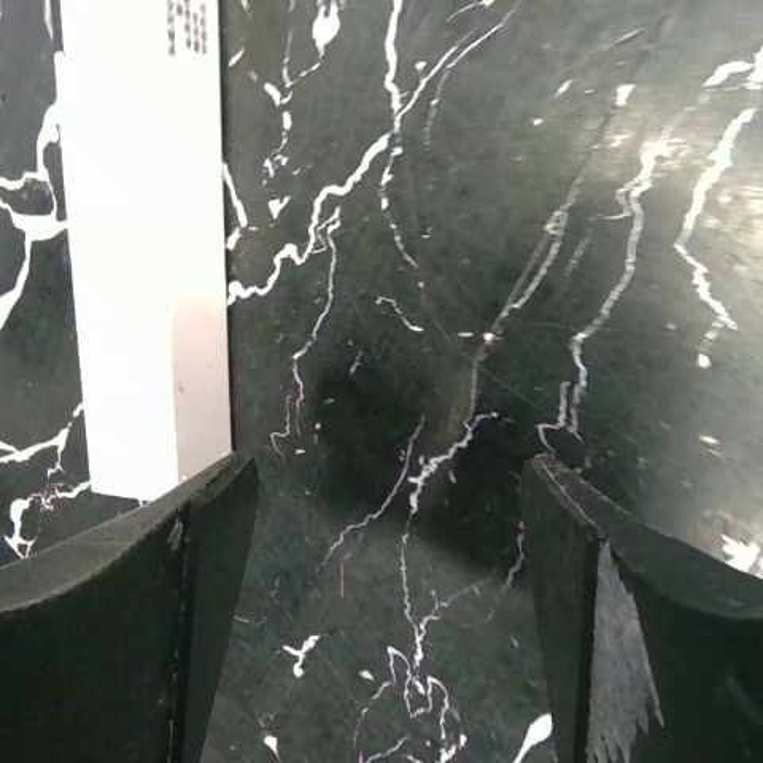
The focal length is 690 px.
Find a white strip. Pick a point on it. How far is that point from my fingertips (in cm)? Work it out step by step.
Where the fingertips would meet: pixel (384, 470), depth ≈ 14.9 cm
White strip: pixel (140, 131), depth ≈ 14.9 cm
Ahead = object depth - fingertip depth = 14.9 - 14.9 = 0.0 cm
Right of the fingertips ≈ -5.3 cm
Down from the fingertips ≈ -7.4 cm
Straight-line distance = √(ahead² + right² + down²) = √(0.0² + (-5.3)² + (-7.4)²) = 9.1 cm
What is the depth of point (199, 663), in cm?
11.3
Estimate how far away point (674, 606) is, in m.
0.066
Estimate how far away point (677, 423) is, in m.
0.154
